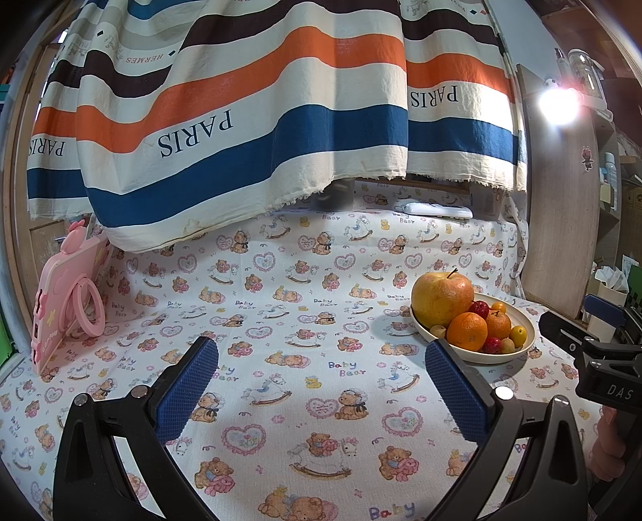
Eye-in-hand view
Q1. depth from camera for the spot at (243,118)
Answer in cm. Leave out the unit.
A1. 29.8

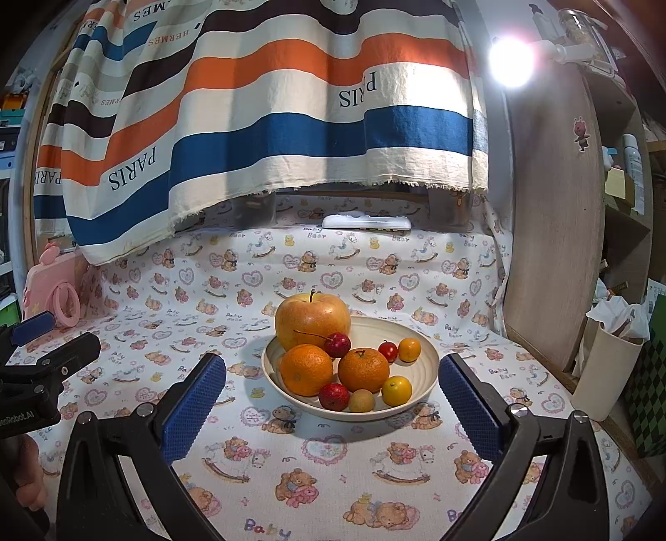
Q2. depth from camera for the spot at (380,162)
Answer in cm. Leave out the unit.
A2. 33.4

